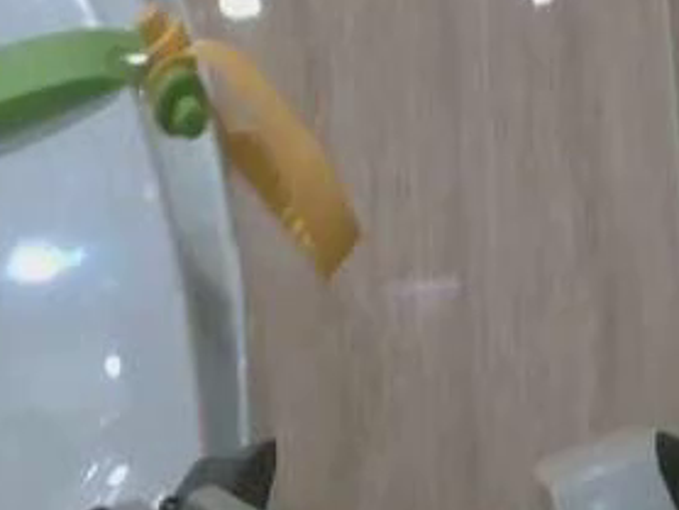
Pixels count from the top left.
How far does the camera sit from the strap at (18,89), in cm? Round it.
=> 29 cm.
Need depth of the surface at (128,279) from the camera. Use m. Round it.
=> 0.27 m.
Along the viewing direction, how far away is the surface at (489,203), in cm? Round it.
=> 63 cm.
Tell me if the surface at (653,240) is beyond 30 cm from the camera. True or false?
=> True.
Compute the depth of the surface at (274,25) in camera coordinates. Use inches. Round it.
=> 26 in.
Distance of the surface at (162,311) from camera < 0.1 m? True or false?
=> False.
